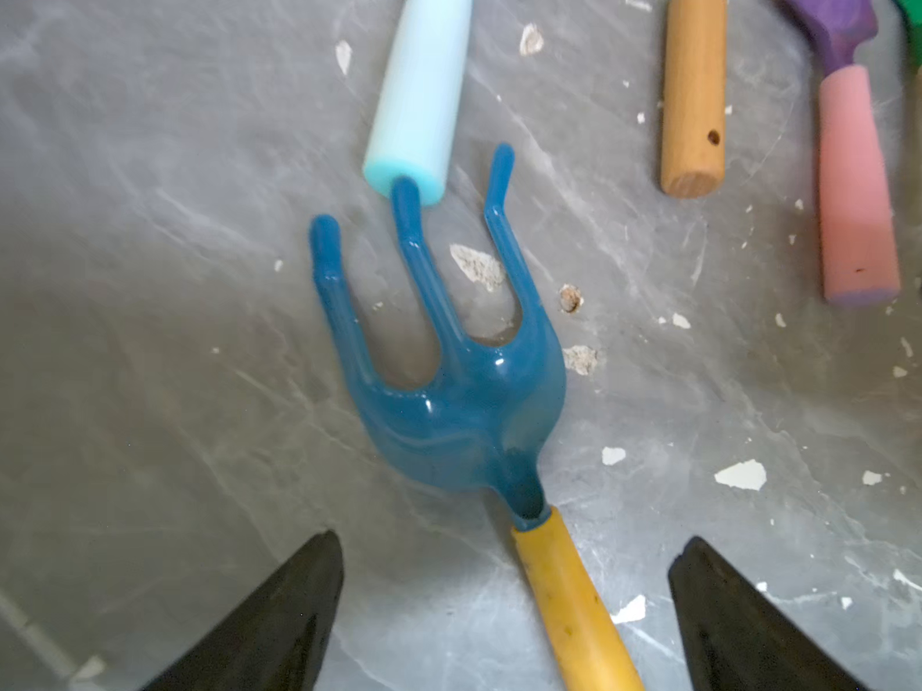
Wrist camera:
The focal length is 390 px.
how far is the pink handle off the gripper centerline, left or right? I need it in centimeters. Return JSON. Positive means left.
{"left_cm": -15.7}
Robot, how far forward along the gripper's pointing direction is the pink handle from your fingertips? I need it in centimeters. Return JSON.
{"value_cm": 11.5}
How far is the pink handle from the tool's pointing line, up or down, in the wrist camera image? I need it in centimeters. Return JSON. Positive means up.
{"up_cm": 5.8}
